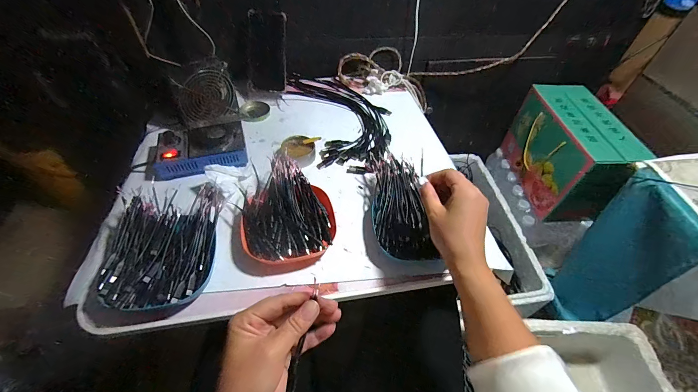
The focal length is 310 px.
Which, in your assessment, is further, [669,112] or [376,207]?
[669,112]

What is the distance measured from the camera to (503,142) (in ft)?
3.38

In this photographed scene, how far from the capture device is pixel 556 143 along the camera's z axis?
0.80 m

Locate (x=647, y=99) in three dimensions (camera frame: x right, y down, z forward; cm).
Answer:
(77.4, -25.1, 80.5)

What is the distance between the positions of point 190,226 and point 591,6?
104.9cm

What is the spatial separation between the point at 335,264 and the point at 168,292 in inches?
8.61

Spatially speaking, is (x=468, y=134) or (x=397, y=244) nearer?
(x=397, y=244)

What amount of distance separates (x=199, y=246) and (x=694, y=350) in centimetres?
82.3

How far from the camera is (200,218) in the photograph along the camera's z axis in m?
0.46

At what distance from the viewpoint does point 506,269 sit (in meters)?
0.47

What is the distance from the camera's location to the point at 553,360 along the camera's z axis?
29.1cm

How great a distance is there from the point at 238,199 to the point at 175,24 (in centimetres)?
42.9

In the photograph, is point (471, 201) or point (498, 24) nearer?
point (471, 201)

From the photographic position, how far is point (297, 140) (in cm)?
60.1

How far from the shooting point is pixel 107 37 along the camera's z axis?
0.67 meters

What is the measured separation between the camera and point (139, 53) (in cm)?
72.9

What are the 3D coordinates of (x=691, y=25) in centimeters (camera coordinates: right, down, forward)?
(77.2, -38.6, 70.0)

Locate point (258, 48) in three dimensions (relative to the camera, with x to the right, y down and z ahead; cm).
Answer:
(-20.3, -33.3, 70.0)

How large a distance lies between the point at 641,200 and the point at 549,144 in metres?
0.28

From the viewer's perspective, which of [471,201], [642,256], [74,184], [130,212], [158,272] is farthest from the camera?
[74,184]

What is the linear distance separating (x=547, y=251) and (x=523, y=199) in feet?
0.78

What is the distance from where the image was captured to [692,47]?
705 millimetres

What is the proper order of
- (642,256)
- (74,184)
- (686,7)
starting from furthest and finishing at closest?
(74,184) → (686,7) → (642,256)
